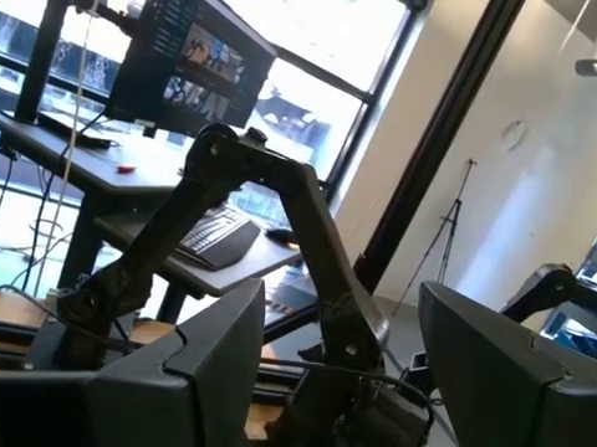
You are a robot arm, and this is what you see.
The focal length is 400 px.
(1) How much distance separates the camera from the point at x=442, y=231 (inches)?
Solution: 138.4
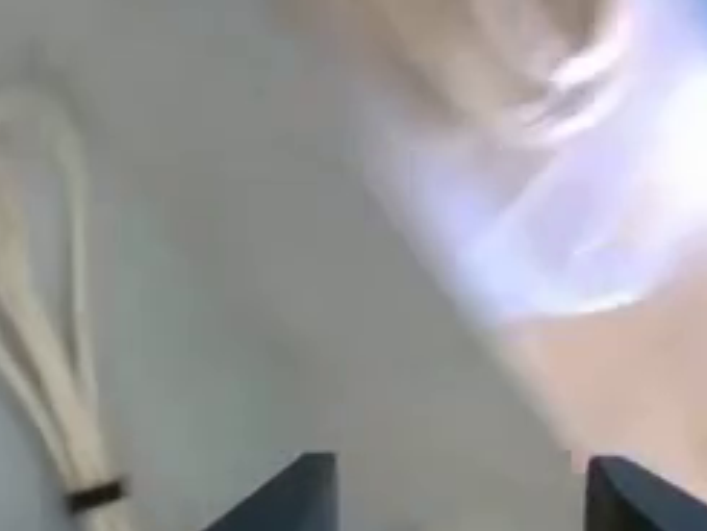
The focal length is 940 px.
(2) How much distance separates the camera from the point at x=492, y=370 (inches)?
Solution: 7.8
